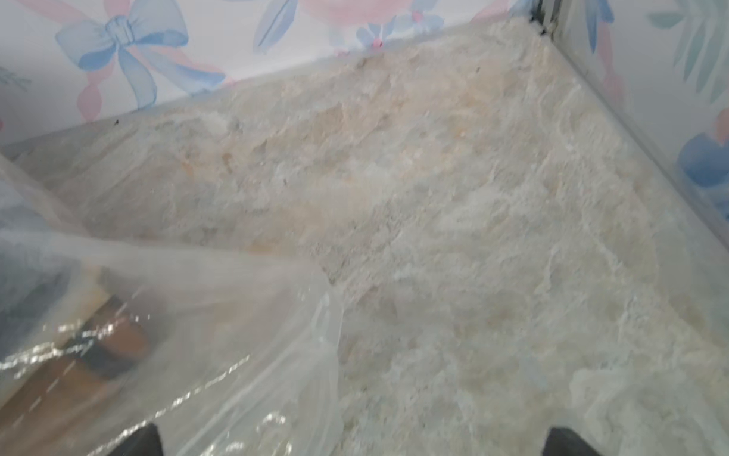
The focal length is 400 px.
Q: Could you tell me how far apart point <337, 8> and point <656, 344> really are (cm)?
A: 44.0 cm
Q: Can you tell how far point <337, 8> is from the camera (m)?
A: 0.473 m
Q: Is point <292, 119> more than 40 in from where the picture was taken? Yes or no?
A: no
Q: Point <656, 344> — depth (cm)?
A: 27.3 cm
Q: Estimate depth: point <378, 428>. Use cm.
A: 26.5 cm
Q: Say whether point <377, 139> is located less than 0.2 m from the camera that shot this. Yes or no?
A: no
